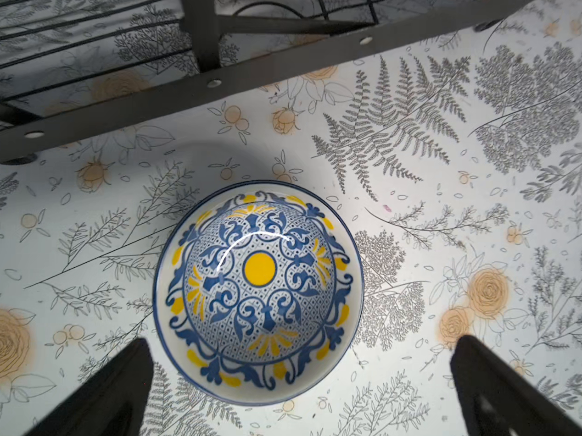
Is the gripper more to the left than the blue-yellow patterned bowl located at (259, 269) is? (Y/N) N
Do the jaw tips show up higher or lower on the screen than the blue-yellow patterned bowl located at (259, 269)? lower
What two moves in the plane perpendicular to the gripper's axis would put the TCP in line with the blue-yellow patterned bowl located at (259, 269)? 28 mm to the left, then 68 mm down
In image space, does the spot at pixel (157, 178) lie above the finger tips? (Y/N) Y
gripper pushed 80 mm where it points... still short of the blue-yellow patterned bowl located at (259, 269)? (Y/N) Y
